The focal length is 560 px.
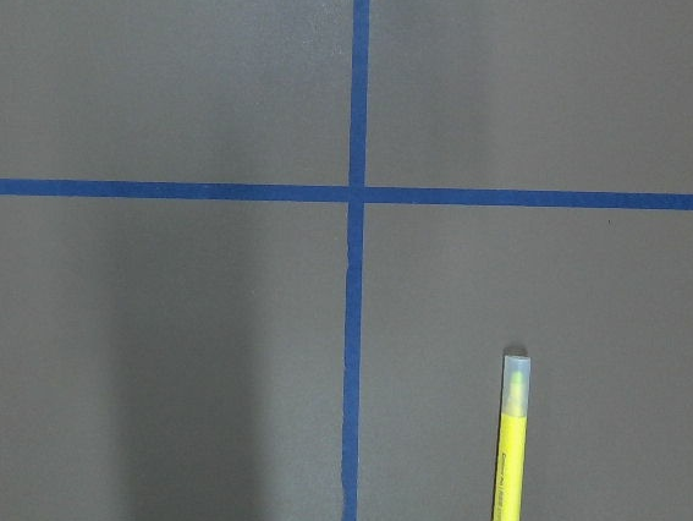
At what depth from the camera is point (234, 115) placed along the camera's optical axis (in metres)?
0.346

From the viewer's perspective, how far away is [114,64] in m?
0.342

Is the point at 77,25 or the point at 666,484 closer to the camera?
the point at 77,25

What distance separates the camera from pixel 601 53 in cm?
35.4

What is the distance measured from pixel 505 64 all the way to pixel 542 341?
17.5 cm

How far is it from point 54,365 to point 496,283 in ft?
0.920

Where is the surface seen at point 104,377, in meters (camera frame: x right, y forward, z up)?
(-0.151, 0.349, -0.073)

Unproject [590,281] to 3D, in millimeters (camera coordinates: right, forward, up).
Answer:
(154, 359, -13)

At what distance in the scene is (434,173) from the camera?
0.353 meters

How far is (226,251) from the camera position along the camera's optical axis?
13.75 inches

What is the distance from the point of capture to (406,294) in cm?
35.5

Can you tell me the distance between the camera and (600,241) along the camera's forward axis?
14.11 inches

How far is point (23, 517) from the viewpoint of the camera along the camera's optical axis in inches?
13.77

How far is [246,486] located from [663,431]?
0.871 ft

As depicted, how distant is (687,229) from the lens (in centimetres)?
36.0

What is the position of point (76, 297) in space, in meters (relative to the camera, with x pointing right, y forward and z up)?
(-0.168, 0.346, -0.023)

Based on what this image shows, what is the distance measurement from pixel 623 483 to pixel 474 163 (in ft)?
0.735

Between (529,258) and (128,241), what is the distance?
25.0cm

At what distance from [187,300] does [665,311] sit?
0.986ft
